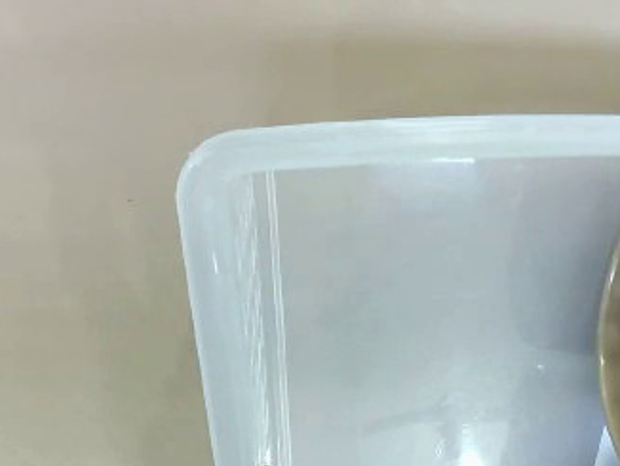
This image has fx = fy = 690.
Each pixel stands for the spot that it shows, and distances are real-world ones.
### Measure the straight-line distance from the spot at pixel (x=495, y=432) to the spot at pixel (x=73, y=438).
Approximately 0.143 m.

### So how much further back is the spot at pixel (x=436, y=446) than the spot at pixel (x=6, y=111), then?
Around 0.033 m deeper.

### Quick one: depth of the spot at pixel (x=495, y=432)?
I'd say 0.218 m.

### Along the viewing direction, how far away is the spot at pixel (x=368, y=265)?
It's roughly 0.200 m from the lens.

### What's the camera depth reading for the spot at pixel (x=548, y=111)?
Roughly 0.188 m from the viewpoint.

